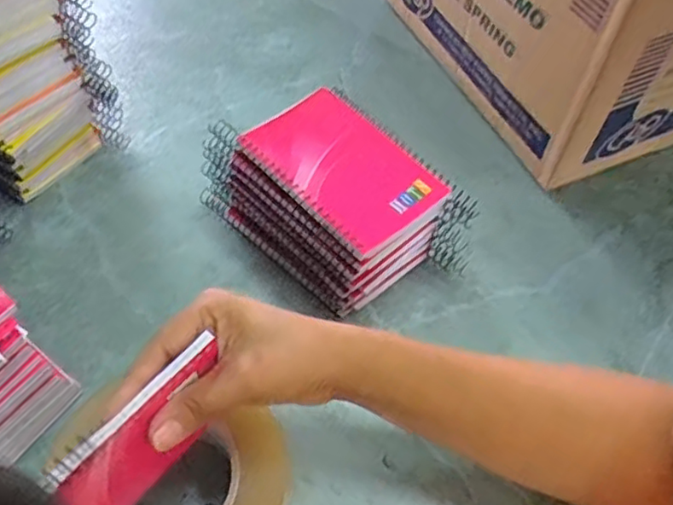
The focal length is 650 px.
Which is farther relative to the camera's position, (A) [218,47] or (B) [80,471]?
(A) [218,47]

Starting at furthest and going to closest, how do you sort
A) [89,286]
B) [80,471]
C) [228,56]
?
[228,56] > [89,286] > [80,471]

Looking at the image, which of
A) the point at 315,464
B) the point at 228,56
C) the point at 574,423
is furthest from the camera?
the point at 228,56

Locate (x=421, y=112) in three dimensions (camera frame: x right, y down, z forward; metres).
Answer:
(0.076, -0.126, 0.580)

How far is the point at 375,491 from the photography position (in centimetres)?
40.4

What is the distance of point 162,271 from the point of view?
1.602ft

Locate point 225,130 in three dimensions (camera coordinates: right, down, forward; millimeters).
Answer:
(-79, -87, 457)

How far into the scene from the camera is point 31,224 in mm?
508

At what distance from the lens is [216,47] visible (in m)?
0.637

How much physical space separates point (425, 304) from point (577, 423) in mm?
153

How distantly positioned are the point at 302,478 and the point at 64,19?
363mm

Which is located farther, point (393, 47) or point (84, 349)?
point (393, 47)

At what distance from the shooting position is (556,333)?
47.5cm

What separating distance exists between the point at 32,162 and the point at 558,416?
1.378 ft

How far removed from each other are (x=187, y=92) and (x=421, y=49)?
0.233m

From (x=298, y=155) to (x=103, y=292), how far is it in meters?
0.178

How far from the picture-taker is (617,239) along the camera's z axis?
520mm

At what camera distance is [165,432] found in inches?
11.95

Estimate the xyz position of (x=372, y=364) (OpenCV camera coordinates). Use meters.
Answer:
(0.019, 0.059, 0.341)

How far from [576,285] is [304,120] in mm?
239

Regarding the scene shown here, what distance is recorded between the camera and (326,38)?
0.662 metres

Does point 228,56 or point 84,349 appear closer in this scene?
point 84,349

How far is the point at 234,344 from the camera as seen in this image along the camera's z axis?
322mm
